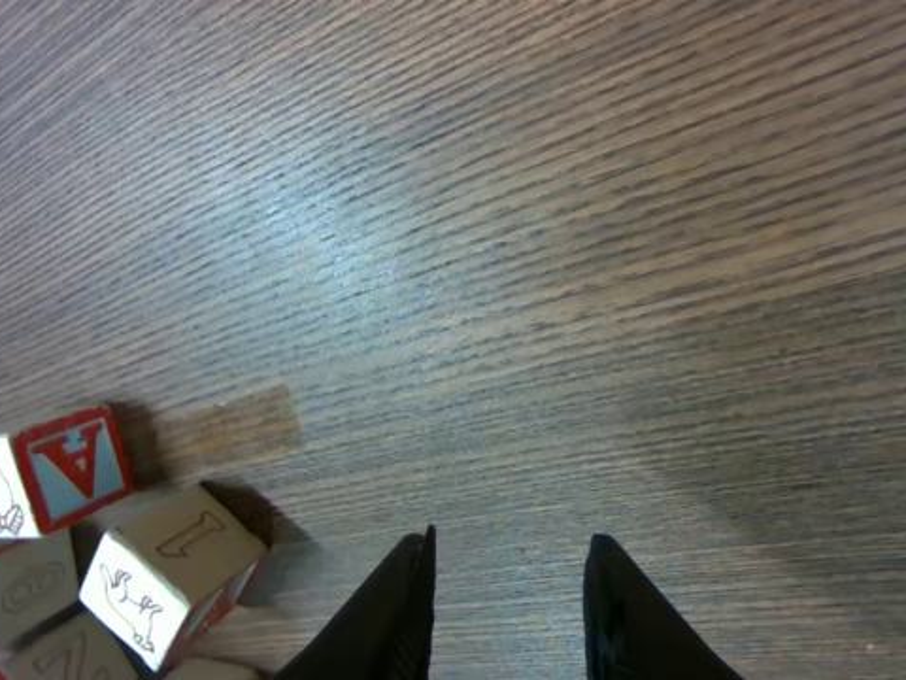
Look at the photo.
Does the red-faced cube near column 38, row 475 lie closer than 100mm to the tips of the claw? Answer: no
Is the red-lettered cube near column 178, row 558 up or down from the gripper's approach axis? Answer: Down.
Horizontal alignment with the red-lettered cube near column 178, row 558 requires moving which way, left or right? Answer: Left.
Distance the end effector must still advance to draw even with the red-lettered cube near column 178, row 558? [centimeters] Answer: Approximately 4.6cm.
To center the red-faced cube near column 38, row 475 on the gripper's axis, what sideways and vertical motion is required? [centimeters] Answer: Left by 12.7cm; down by 3.0cm.
